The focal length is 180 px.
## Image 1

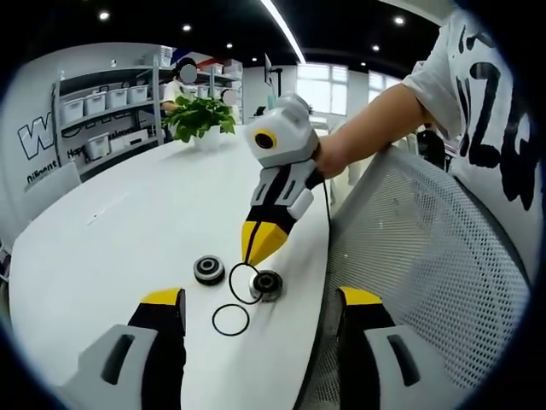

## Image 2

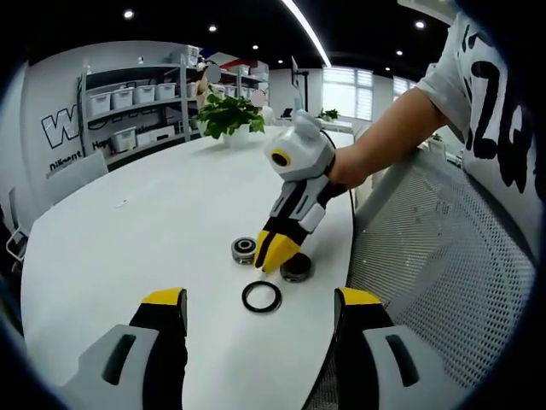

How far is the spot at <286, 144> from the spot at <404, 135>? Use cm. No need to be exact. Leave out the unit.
20

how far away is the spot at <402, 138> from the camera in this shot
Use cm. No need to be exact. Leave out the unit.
22

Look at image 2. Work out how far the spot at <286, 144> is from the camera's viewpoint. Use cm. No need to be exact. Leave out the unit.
20

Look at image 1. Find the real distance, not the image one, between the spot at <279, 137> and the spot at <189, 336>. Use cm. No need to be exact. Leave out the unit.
25

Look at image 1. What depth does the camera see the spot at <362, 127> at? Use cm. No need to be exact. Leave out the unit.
24

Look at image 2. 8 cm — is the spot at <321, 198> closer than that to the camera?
No.

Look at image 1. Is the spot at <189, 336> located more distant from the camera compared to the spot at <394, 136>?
No.

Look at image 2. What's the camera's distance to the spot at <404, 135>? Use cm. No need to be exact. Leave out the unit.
21

